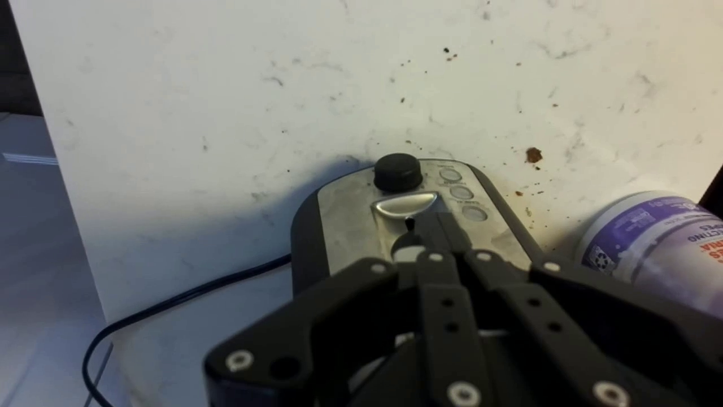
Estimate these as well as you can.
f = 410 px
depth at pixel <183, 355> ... 36.2 cm
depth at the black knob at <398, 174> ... 23.5 cm
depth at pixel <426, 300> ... 9.9 cm
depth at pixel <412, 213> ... 23.5 cm
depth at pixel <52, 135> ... 24.5 cm
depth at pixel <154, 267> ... 30.6 cm
